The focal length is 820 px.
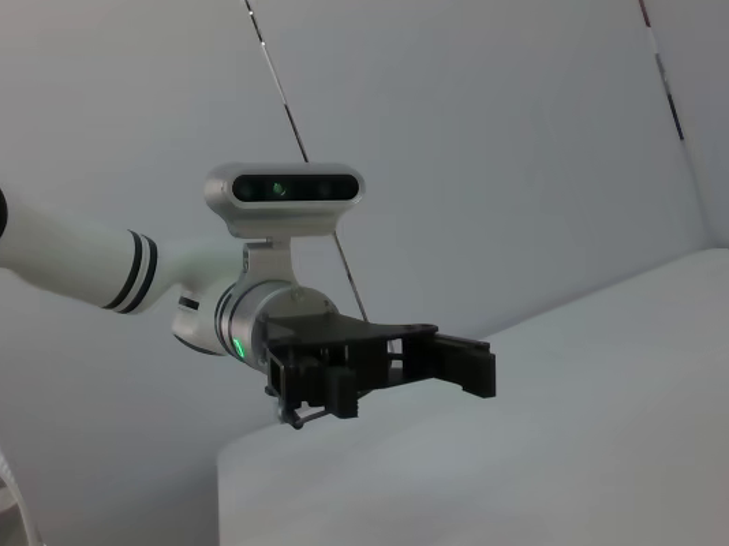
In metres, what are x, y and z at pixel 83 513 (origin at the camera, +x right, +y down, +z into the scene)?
(-0.299, 0.257, 0.886)

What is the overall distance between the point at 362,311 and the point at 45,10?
17.40 inches

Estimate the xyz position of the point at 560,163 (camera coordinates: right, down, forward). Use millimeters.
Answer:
(217, -122, 920)

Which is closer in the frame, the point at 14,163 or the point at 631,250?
the point at 14,163

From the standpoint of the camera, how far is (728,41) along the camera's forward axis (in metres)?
0.798

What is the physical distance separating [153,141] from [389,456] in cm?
40.2

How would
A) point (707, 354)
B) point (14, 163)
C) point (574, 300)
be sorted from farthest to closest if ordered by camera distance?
1. point (574, 300)
2. point (14, 163)
3. point (707, 354)

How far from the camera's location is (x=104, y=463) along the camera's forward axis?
2.891ft

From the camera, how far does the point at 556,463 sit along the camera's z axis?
1.906 feet

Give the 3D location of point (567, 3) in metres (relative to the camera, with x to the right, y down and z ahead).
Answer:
(0.217, -0.289, 0.893)

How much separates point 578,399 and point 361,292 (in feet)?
0.992

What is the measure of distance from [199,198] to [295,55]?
0.179 meters

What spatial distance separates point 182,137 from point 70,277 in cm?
34.7

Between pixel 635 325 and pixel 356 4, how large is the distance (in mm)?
428

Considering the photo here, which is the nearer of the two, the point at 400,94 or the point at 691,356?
the point at 691,356

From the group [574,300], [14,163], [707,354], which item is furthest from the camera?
[574,300]

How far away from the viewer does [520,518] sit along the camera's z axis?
527 mm

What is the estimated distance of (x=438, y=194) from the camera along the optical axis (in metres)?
0.904

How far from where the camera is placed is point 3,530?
3029 mm

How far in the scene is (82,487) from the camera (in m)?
0.881

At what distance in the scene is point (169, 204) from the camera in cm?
85.6

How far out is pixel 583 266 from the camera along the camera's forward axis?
0.944 metres

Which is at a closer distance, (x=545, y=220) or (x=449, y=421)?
(x=449, y=421)
